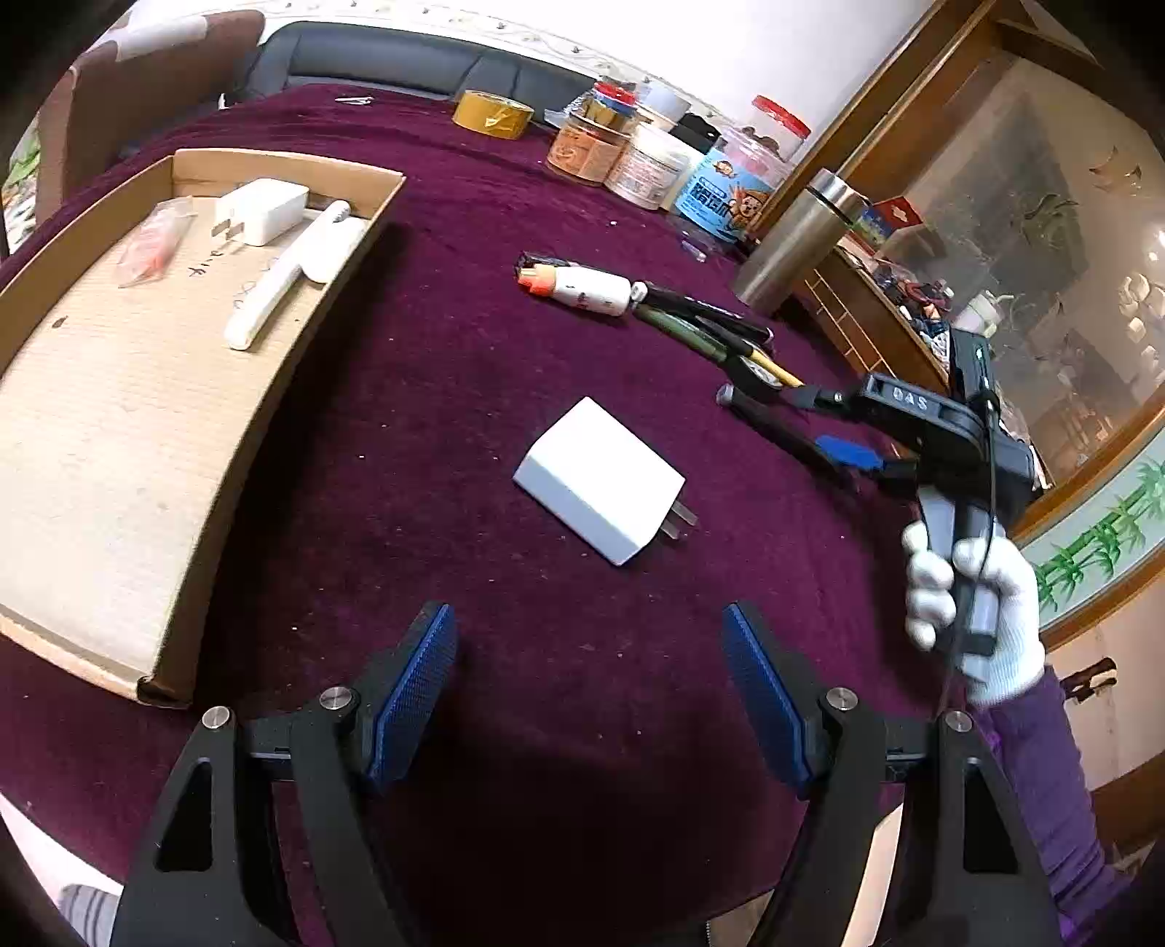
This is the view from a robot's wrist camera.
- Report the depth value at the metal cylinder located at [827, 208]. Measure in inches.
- 13.2 in
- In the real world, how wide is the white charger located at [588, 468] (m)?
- 0.056 m
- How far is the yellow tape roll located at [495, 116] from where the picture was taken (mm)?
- 422 mm
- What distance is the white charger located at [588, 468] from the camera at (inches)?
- 6.5 in
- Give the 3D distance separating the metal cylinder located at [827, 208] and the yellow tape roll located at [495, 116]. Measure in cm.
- 42.3 cm
